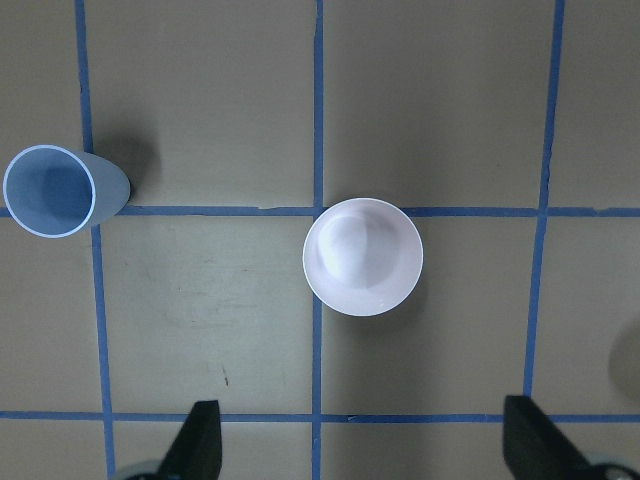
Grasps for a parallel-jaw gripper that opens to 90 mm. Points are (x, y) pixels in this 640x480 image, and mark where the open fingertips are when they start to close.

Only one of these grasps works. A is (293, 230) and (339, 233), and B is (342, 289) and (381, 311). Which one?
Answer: A

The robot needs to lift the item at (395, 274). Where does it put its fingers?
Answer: [[379, 245], [422, 227]]

